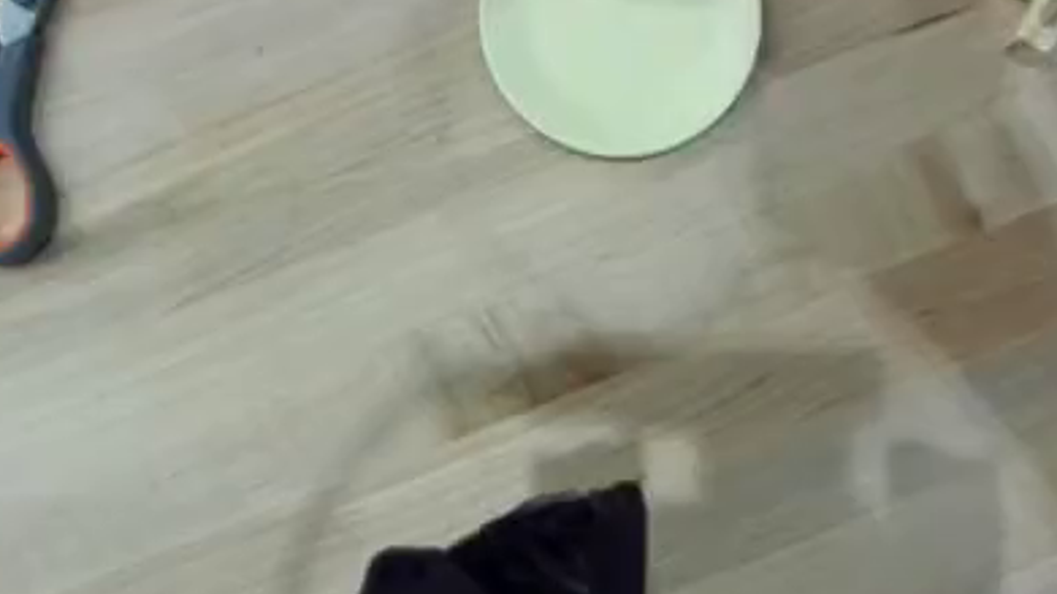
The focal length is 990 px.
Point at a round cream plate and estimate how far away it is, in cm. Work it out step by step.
Position in the image: (619, 17)
Endpoints: (483, 47), (757, 47)
Size in the image = 757 - 483 = 274 px
Physical size ≈ 11.2 cm
Distance = focal length × physical size / size in the image = 990 × 11.2 / 274 = 40.5 cm
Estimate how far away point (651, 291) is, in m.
0.408
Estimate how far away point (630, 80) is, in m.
0.406
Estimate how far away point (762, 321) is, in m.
0.409
